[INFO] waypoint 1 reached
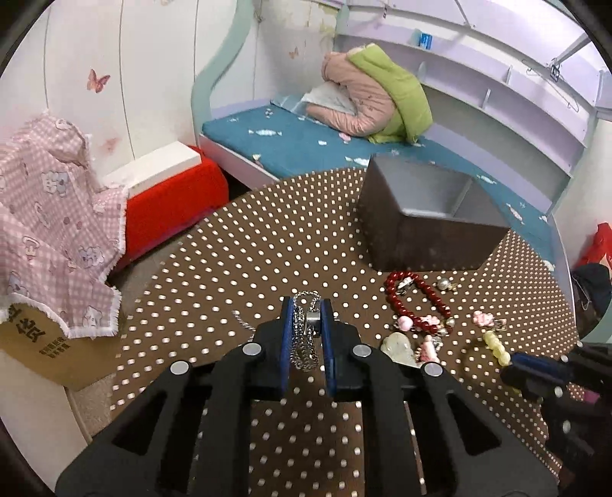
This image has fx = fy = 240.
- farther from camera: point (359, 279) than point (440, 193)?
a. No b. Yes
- a
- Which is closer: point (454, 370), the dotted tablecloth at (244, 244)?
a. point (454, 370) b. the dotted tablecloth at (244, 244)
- a
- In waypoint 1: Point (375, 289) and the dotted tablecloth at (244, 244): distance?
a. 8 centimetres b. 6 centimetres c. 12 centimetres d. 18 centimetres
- c
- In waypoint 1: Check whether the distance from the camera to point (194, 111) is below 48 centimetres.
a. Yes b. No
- b
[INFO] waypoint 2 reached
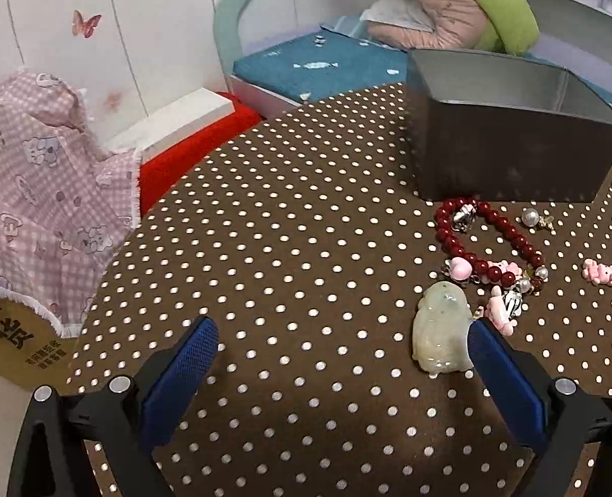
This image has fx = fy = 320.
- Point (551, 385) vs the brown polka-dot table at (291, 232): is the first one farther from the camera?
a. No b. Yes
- a
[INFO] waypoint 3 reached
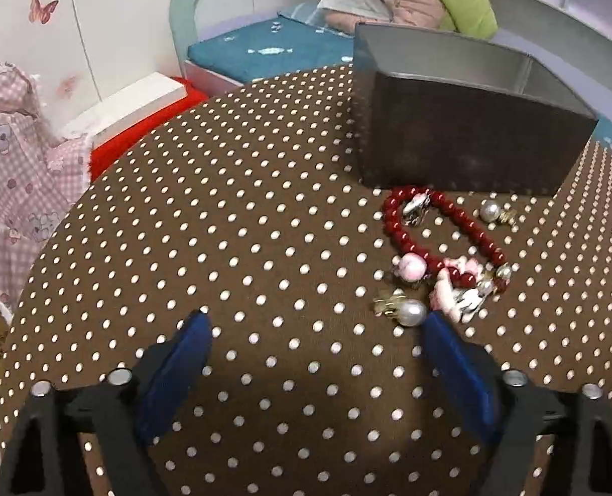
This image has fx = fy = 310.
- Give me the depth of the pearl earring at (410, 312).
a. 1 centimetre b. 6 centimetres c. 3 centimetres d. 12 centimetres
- d
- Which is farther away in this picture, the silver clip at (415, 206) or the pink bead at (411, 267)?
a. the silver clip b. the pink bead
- a
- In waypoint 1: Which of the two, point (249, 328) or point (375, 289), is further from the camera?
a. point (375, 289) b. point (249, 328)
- a
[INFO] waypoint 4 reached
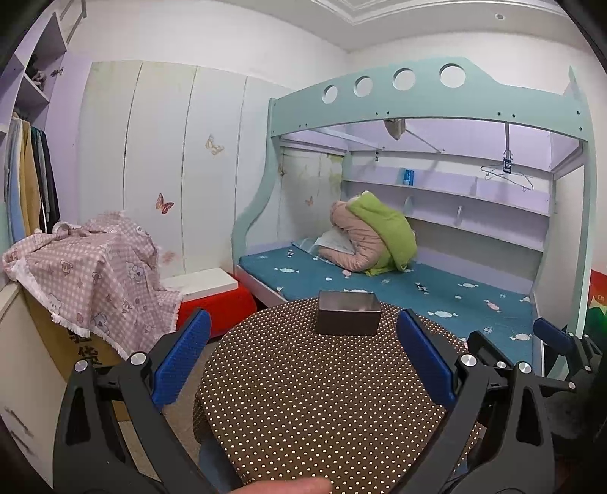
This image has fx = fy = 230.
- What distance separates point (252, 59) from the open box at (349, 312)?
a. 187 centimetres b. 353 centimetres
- a
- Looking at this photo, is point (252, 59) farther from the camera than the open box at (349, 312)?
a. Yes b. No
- a
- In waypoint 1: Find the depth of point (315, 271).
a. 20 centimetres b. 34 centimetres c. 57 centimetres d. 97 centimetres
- a
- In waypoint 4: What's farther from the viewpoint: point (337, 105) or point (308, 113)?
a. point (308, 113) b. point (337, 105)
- a
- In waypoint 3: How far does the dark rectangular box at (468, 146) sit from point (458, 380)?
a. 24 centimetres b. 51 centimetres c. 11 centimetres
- c
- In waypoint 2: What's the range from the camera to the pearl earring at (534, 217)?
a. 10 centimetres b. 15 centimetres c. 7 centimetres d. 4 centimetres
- b
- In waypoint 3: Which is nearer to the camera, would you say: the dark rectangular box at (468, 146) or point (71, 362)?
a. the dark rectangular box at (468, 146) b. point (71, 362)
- b
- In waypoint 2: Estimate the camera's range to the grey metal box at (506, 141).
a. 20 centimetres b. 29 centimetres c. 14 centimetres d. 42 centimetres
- c
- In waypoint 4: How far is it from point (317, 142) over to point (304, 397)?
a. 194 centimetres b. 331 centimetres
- a
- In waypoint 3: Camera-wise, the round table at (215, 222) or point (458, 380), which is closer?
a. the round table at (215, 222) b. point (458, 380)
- b
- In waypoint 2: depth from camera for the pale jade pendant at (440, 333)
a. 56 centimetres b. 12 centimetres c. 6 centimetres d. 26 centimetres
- b
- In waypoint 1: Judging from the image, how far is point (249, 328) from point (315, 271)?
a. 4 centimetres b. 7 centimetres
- b
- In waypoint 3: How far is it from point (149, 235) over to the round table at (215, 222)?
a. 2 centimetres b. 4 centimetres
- b
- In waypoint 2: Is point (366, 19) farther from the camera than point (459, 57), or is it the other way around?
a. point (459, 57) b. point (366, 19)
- b
